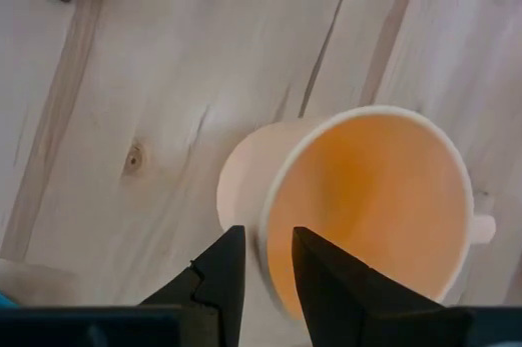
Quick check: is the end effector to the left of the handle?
Yep

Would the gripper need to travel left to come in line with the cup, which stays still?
Nope

